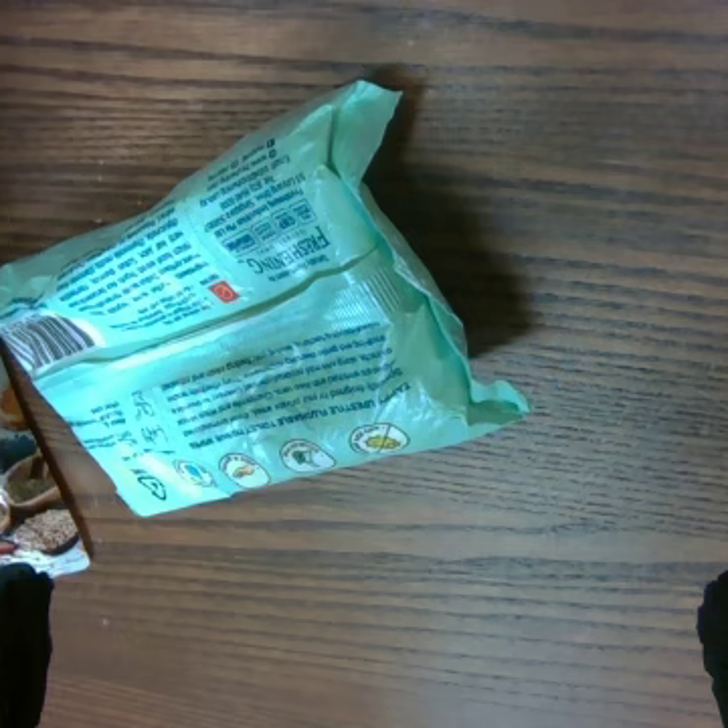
Operator: If the pale green packet @ (231, 332) drifted to the left in the image and the barcode @ (43, 336) didn't move, would the two get closer horizontally?
Robot: yes
Operator: If you read the photo like a line of Hebrew text, does the barcode @ (43, 336) come before or after the middle?
Robot: after
